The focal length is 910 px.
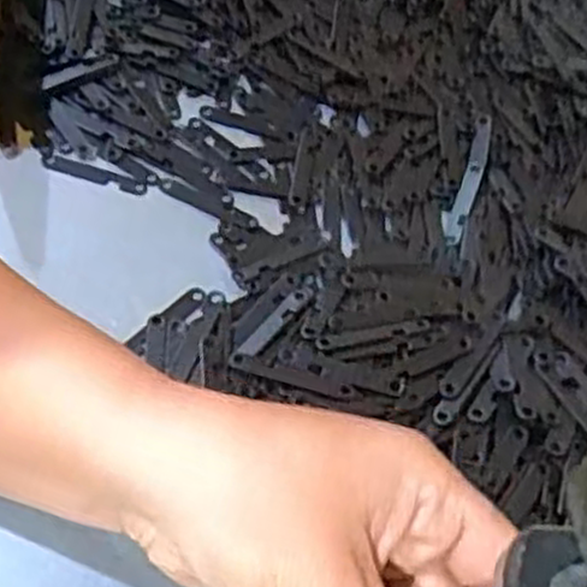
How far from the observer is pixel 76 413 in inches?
10.17

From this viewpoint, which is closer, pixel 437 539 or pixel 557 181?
pixel 437 539

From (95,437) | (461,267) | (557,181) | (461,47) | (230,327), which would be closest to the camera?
(95,437)

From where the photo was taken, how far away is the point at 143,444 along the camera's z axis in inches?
9.95

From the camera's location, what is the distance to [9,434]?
0.265 metres

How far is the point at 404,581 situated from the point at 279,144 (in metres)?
0.251

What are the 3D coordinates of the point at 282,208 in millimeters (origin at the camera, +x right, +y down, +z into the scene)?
(-6, -41, 438)

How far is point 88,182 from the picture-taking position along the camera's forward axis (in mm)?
425

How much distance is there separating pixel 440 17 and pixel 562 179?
0.414 ft

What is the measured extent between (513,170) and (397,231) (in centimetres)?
7.9

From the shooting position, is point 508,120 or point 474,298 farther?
point 508,120

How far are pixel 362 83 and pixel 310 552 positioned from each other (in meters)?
0.313

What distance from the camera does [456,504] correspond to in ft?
0.851

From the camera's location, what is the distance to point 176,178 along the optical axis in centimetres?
43.4

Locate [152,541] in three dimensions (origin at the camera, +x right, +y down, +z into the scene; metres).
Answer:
(-0.042, 0.073, 0.264)

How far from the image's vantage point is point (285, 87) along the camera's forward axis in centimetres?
48.3

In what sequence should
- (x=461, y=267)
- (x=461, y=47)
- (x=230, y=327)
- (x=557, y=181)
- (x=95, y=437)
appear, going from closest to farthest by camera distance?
(x=95, y=437) → (x=230, y=327) → (x=461, y=267) → (x=557, y=181) → (x=461, y=47)

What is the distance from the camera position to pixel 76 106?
0.442 meters

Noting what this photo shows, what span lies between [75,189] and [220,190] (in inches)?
2.74

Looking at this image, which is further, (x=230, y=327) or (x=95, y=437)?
(x=230, y=327)

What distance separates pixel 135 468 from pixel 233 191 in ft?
0.693

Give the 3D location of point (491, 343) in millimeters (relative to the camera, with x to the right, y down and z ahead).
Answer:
(84, 21, 402)

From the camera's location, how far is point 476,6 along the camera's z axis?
0.536 meters
